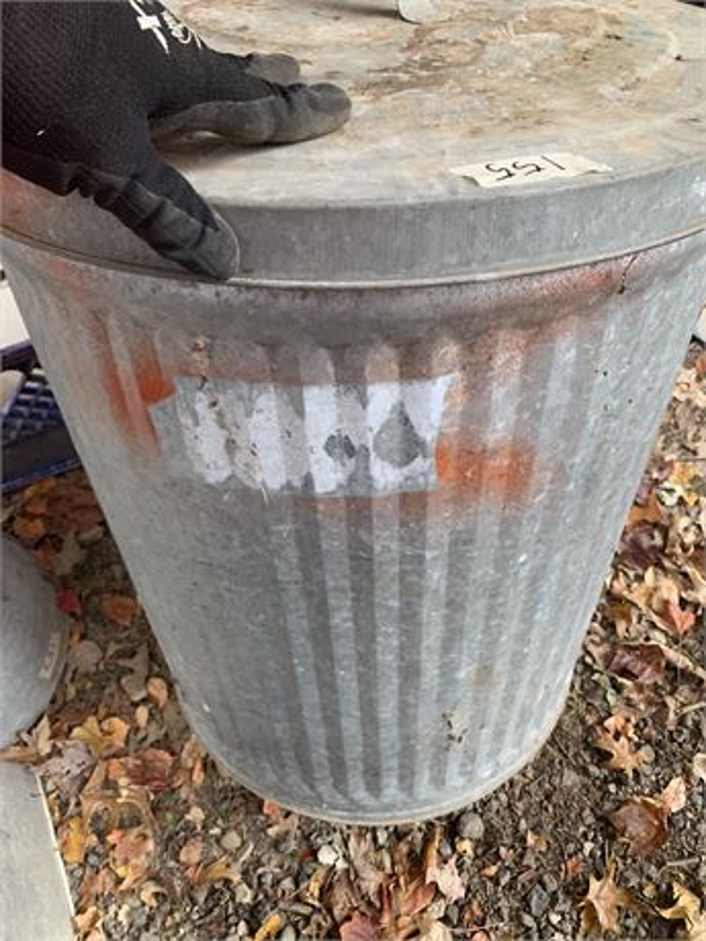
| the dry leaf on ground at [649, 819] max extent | 78mm. |
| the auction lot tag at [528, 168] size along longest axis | 96mm. |
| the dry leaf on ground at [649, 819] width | 53mm. |
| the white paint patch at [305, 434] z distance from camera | 970mm. |
